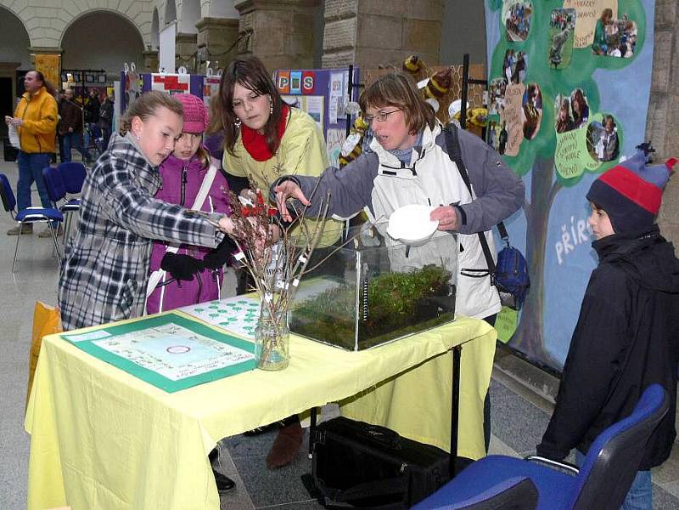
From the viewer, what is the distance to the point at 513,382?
4180mm

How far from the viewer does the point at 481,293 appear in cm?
259

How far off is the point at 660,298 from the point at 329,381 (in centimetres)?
92

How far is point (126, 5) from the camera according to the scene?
22.2 m

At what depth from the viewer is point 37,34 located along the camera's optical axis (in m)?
21.8

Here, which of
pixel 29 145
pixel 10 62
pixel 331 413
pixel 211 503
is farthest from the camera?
pixel 10 62

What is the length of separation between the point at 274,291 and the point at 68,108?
12.6m

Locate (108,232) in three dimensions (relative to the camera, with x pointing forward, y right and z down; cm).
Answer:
(233, -73, -7)

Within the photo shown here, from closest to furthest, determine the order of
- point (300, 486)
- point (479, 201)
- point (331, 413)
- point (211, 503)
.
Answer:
point (211, 503) < point (479, 201) < point (300, 486) < point (331, 413)

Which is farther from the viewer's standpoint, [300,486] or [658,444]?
[300,486]

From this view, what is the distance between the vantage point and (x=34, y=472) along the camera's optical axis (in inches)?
82.0

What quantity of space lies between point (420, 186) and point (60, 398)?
132 centimetres

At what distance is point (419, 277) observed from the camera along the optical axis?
7.35ft

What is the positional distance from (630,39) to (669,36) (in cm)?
15

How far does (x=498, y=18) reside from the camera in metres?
4.15

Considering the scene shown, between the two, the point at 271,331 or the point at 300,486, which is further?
the point at 300,486

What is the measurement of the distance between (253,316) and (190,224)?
439 mm

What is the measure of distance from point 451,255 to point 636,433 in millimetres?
976

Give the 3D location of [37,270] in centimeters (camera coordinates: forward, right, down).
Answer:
(655, -269, 14)

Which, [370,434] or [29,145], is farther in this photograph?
[29,145]

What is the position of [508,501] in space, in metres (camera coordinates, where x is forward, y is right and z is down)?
(1.27, 0.29, 0.42)

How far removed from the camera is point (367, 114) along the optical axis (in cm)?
249

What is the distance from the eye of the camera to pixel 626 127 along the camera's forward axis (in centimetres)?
319
